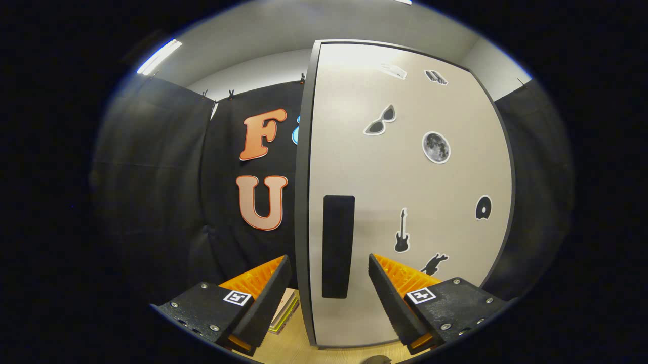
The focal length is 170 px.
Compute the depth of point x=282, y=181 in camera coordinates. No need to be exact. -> 29 inches
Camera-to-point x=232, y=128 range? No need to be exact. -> 29 inches
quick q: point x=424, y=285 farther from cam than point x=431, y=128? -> no
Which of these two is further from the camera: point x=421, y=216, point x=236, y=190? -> point x=236, y=190
